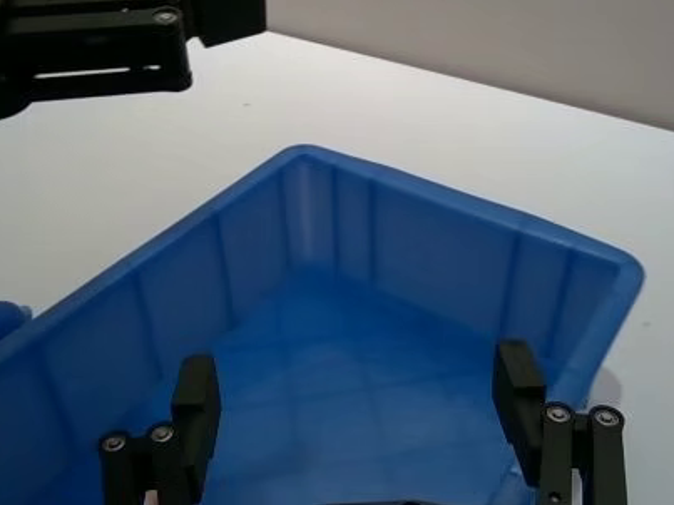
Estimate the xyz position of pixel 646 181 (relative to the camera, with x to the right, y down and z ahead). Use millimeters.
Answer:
(209, -48, 442)

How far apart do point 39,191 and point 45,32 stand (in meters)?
0.338

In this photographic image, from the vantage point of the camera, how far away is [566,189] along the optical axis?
0.435 meters

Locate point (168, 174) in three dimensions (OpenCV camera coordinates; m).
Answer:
(-0.118, -0.055, 0.458)

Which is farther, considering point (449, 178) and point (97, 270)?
point (449, 178)

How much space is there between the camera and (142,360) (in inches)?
11.40

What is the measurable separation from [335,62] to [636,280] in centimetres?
40.8

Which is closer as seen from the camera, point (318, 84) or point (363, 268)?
point (363, 268)

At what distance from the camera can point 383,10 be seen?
0.588 m

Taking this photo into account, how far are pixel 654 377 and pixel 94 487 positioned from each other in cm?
25.2

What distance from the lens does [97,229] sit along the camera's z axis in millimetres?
411

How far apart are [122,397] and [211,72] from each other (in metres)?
0.373

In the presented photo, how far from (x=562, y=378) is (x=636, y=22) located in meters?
0.362

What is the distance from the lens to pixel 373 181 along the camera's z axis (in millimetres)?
319

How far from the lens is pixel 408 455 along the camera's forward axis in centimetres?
28.0

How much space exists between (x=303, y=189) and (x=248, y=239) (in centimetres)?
4.3

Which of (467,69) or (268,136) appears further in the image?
(467,69)

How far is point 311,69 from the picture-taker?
590 millimetres

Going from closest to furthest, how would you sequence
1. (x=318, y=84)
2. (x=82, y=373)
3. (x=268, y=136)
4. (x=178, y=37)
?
(x=178, y=37) → (x=82, y=373) → (x=268, y=136) → (x=318, y=84)

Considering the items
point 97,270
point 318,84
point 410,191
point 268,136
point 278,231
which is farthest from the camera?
point 318,84

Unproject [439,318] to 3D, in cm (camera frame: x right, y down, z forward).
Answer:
(5.2, 3.3, 33.8)

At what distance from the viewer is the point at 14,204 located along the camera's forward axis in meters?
0.433

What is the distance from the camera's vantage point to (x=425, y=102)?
53.7 centimetres
